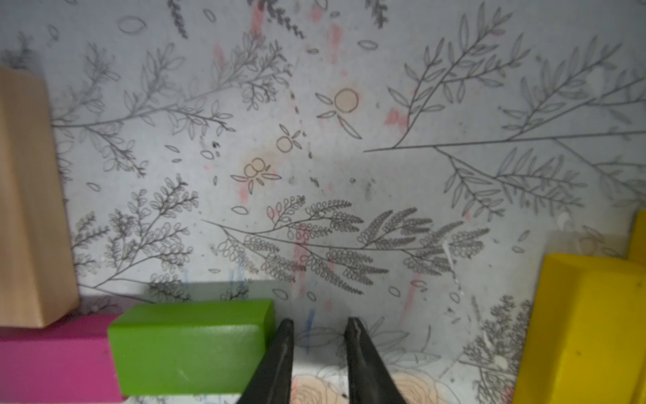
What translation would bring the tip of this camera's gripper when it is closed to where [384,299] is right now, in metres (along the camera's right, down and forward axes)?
(0.026, -0.012, 0.000)

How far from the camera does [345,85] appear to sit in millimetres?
84

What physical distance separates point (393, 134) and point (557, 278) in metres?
0.078

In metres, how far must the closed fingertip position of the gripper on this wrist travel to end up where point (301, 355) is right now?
0.017

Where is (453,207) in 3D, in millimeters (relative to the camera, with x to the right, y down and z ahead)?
(52, 2, 88)

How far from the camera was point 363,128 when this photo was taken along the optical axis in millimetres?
86

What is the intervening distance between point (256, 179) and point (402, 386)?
10.6 cm

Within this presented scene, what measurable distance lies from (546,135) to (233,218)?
12.3 cm

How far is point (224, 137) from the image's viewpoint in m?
0.090

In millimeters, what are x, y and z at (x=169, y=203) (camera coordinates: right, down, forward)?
(-63, 1, 94)

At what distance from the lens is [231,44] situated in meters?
0.085

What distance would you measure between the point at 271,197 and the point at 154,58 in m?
0.066

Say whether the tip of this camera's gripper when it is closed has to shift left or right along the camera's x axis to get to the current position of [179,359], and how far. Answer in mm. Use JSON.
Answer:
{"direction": "left", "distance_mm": 54}

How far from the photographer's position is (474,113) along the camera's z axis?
0.083 m

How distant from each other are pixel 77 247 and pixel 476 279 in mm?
170

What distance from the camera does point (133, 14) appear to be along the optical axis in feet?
0.277

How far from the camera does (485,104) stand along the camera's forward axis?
0.083m

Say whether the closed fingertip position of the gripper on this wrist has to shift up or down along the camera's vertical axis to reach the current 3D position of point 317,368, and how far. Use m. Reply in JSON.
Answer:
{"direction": "down", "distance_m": 0.019}

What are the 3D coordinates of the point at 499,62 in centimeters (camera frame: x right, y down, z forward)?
(6.4, -4.6, 8.0)

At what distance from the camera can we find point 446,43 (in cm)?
8.0

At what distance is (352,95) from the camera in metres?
0.085

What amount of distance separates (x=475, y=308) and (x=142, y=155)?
0.149 metres
